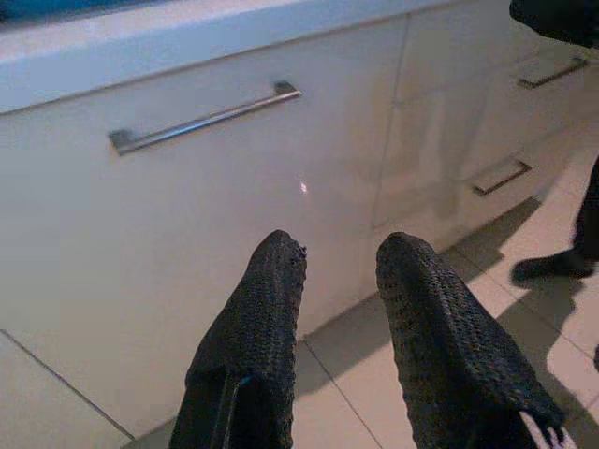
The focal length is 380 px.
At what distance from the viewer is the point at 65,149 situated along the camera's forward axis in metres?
0.33

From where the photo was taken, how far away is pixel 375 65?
47.0 centimetres

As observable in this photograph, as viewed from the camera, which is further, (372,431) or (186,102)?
(372,431)

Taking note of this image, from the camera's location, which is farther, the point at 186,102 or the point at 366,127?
the point at 366,127

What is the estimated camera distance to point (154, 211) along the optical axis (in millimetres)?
429

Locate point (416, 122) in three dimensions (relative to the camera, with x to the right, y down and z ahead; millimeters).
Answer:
(180, -163, 594)

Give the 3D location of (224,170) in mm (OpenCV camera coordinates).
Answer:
(-91, -64, 445)

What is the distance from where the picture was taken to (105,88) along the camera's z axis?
0.32 metres

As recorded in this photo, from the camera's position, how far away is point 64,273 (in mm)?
417

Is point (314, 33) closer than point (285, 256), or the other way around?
point (285, 256)

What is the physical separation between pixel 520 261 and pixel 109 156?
1.11 m

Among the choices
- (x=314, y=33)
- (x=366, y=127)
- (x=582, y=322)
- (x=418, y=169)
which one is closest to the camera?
(x=314, y=33)

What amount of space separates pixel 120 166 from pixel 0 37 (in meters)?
0.13

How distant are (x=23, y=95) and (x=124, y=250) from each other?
0.662 feet

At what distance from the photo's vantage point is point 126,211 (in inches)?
16.09

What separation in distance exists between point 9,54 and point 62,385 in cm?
46.4

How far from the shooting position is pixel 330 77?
44.3cm

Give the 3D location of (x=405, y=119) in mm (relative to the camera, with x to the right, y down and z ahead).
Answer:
(158, -162, 574)

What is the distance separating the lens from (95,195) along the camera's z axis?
0.38 meters

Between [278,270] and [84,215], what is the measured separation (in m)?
0.37

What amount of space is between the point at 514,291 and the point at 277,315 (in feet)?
3.74

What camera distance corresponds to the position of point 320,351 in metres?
0.93

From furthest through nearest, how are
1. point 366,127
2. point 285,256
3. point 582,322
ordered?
point 582,322, point 366,127, point 285,256
